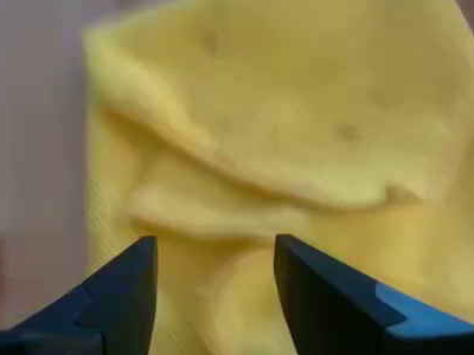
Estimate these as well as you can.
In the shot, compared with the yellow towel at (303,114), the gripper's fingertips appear lower.
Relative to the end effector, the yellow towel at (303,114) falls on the right.
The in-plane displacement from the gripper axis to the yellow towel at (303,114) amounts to 3.9 centimetres right and 2.8 centimetres up.
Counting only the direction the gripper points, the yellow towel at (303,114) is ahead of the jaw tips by 6.4 centimetres.
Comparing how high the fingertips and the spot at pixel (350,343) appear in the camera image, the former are higher.
